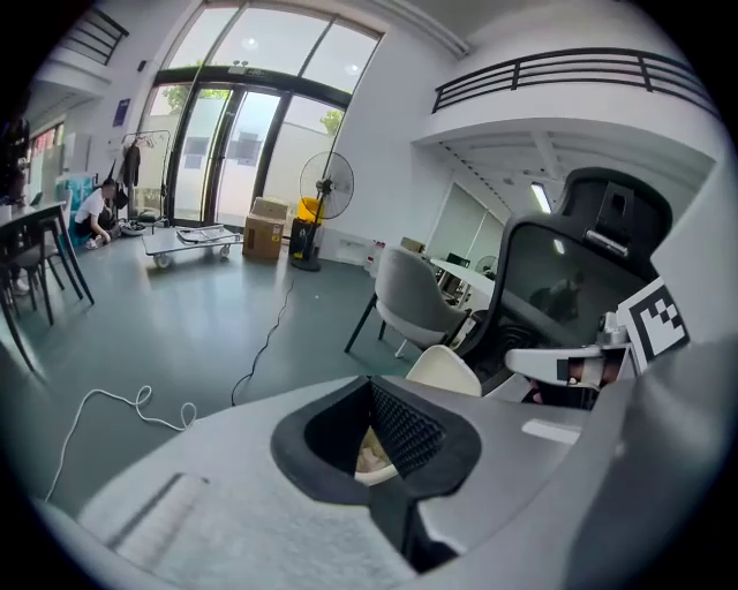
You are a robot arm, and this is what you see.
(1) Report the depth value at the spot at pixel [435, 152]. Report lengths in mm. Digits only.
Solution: 2696
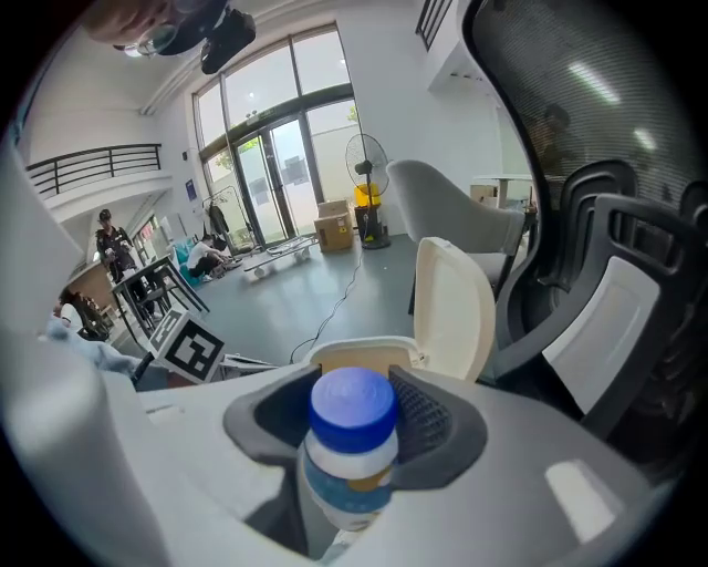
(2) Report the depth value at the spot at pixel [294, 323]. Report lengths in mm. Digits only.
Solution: 1109
